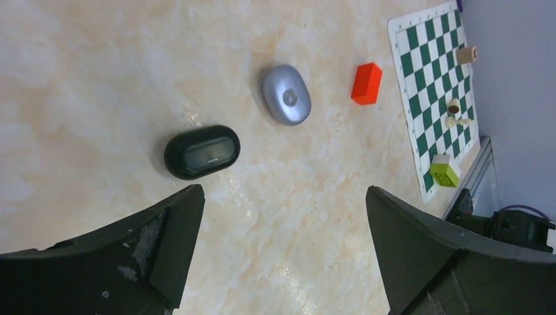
**Give the distance from the end effector fingertips to the glossy black oval charging case seen at (200, 152). (in mm)**
106 mm.

